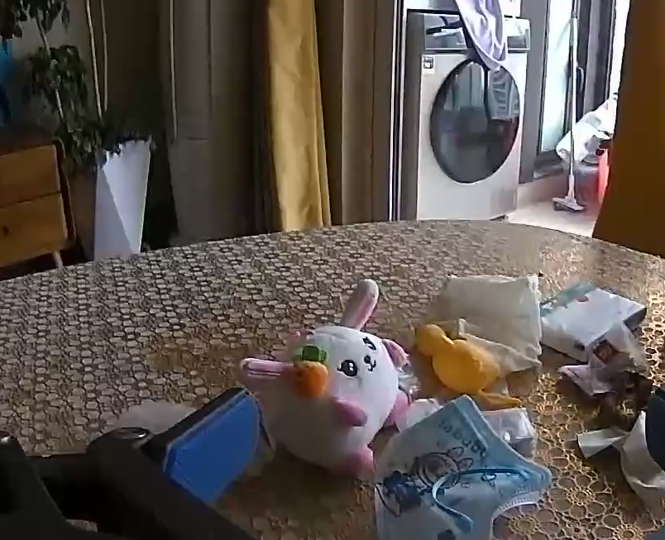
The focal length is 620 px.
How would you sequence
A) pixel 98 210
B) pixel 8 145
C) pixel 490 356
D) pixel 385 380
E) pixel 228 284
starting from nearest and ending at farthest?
pixel 385 380 < pixel 490 356 < pixel 228 284 < pixel 8 145 < pixel 98 210

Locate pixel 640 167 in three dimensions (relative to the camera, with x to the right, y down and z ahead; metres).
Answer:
(0.535, -0.180, 0.979)

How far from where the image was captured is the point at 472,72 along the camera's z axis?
206.6 cm

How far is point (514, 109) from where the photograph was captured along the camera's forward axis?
2.284m

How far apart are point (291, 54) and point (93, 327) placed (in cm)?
131.7

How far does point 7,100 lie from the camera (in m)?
1.740

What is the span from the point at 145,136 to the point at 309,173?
54.3 cm

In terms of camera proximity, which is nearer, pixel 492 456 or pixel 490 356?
pixel 492 456

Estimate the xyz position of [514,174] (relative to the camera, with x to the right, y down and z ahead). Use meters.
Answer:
(0.730, -0.385, 2.406)

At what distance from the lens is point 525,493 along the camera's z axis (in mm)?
344

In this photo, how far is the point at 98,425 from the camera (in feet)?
1.521

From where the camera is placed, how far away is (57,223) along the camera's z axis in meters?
1.717

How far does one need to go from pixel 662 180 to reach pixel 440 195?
1239mm

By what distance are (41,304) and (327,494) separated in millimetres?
443

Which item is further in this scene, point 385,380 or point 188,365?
point 188,365

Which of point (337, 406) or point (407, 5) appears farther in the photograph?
point (407, 5)

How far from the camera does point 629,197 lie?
100.8 centimetres

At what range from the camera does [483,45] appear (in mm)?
2000

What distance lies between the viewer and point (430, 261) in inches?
29.39

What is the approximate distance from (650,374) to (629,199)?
614 mm

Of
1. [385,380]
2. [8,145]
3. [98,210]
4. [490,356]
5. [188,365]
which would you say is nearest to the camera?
[385,380]

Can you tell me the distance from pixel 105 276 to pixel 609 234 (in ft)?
2.789

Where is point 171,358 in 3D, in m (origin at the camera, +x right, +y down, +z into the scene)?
(-0.151, 0.082, 0.561)
